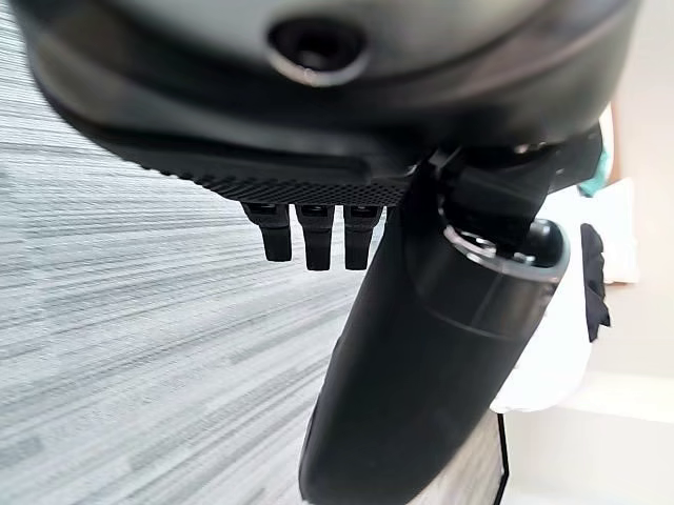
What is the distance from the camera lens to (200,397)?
633 mm

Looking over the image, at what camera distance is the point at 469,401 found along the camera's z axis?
0.204 feet

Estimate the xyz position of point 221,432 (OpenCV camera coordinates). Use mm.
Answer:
(-271, 349, 663)

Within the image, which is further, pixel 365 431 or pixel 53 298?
pixel 53 298

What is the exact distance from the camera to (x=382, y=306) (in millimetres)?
61

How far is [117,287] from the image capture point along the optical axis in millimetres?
533

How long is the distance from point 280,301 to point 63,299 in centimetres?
40.8

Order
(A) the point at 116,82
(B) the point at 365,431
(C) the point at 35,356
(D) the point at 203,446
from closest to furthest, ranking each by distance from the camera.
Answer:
1. (A) the point at 116,82
2. (B) the point at 365,431
3. (C) the point at 35,356
4. (D) the point at 203,446

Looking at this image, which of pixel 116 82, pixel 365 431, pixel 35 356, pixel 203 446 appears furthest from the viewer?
pixel 203 446

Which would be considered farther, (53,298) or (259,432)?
(259,432)

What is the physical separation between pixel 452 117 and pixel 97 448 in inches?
27.36

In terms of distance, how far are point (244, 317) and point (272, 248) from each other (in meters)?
0.583

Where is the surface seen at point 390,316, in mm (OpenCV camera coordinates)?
(7, 10, 60)

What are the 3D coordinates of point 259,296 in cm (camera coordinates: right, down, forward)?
(-21.7, 7.3, 74.8)

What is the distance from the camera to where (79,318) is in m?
0.493

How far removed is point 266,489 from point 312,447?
843mm

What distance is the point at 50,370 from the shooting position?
46.3 cm

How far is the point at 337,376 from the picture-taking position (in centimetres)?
6.9

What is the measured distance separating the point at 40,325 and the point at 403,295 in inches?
24.18

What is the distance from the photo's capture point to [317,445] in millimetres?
75

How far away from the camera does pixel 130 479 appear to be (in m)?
0.536

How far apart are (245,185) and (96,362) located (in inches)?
23.98

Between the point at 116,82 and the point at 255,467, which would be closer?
the point at 116,82
